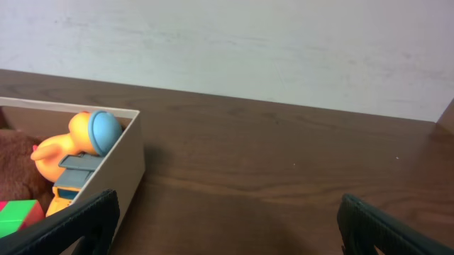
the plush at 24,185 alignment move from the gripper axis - Left 20.4 centimeters and down 7.9 centimeters
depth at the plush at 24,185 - 23.1 centimeters
